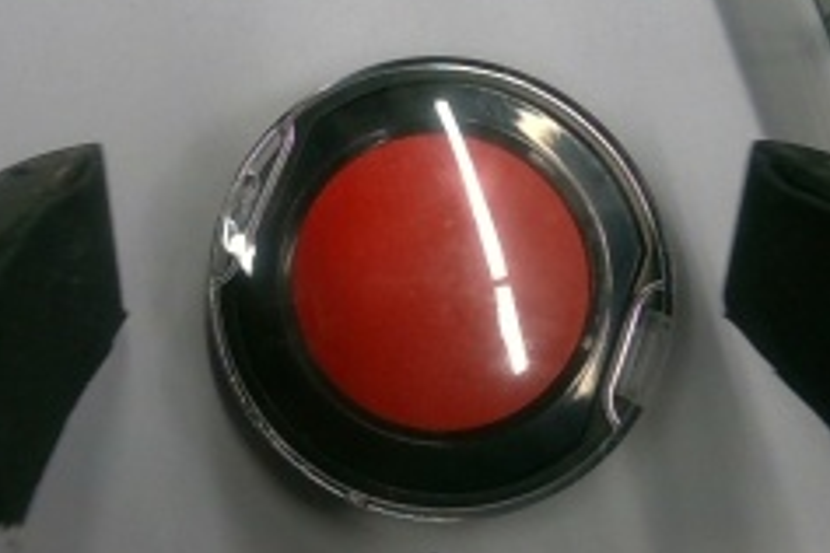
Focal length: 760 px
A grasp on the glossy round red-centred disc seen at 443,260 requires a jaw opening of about 4.0 centimeters.
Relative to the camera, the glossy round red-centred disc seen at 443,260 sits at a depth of 10.1 centimeters.
